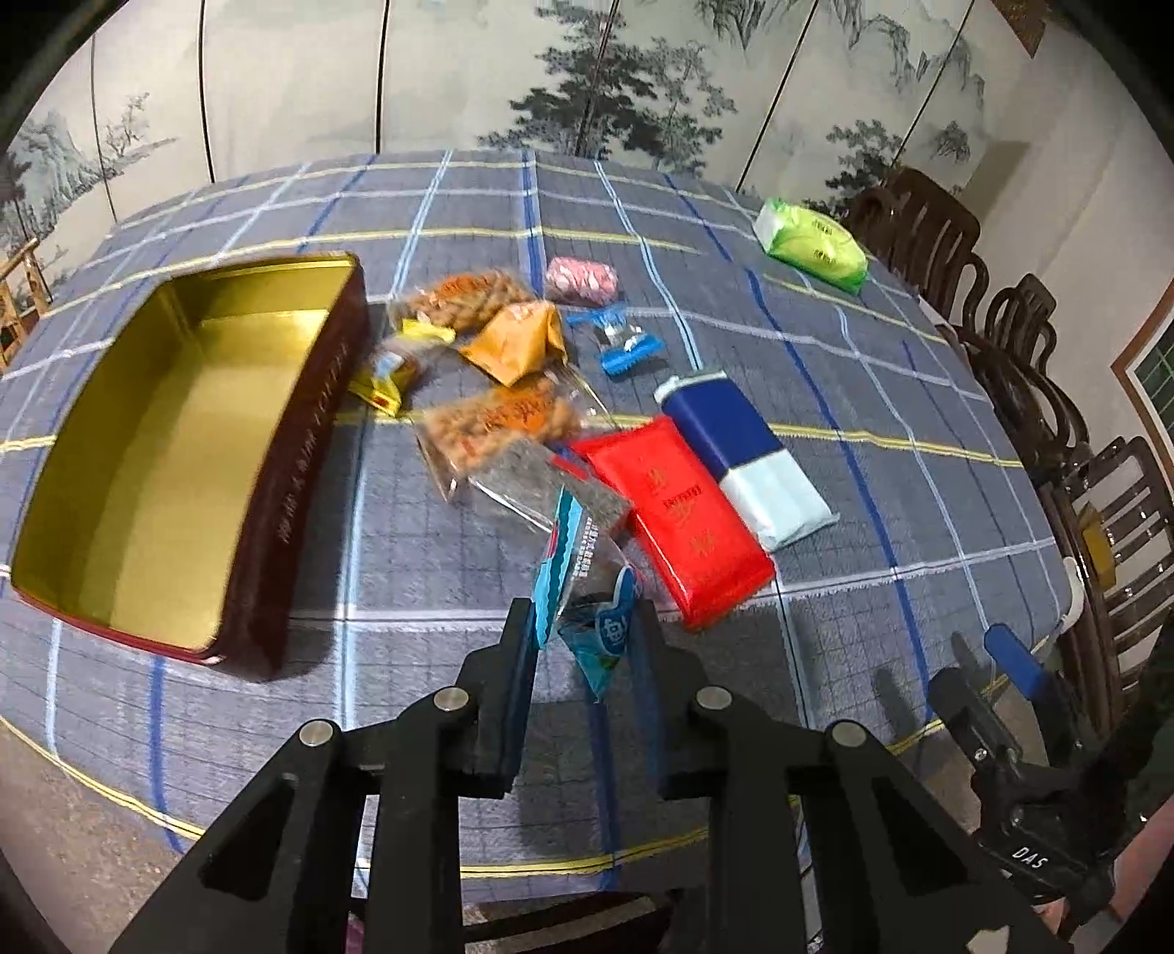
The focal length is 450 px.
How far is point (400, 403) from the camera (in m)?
0.230
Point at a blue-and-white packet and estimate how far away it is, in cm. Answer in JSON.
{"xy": [742, 456], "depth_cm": 23.8}
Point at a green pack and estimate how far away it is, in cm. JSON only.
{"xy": [811, 245], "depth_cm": 41.4}
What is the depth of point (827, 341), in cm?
36.4
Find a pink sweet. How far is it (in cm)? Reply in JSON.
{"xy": [580, 281], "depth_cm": 28.5}
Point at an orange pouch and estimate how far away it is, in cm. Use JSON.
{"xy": [517, 340], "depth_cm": 22.6}
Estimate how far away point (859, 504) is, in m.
0.262
